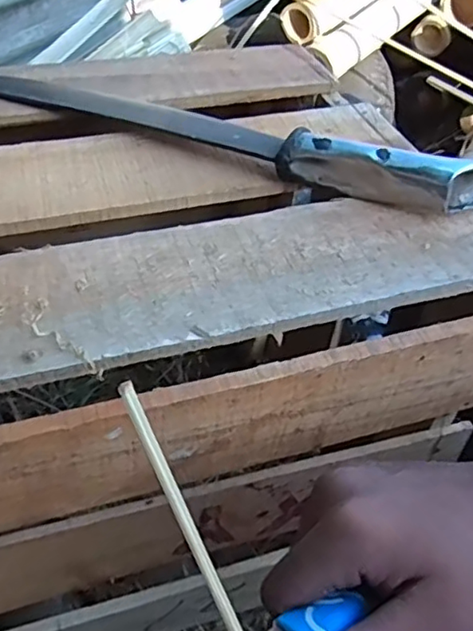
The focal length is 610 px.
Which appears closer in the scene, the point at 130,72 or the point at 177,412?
the point at 177,412

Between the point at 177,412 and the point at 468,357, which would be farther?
the point at 468,357

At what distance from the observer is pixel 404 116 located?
111.6cm

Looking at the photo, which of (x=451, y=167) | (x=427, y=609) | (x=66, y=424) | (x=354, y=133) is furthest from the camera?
(x=354, y=133)

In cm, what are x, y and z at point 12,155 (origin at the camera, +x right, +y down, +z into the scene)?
(-15.2, -10.8, 39.7)

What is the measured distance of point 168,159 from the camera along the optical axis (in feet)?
1.332

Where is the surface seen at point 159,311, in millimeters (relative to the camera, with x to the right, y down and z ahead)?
(-39, -2, 304)

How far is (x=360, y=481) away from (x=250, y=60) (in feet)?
1.283

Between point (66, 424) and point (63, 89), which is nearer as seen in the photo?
point (66, 424)

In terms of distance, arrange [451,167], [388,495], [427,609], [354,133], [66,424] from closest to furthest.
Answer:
[427,609] < [388,495] < [66,424] < [451,167] < [354,133]

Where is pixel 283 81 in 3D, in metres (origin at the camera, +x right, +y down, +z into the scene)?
(0.040, -0.196, 0.496)

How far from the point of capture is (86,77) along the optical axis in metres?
0.470

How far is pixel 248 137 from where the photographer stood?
0.395 metres

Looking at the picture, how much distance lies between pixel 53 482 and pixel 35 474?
0.014 metres

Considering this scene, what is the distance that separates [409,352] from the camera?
1.101 feet

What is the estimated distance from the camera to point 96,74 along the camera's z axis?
0.477m

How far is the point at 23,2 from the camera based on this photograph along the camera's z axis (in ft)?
2.992

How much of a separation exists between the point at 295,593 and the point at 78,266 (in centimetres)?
18.7

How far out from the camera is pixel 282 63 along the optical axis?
1.703ft

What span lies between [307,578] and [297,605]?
11 mm

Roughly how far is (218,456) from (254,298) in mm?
95

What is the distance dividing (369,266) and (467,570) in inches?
6.35

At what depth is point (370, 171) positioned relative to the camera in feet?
1.190
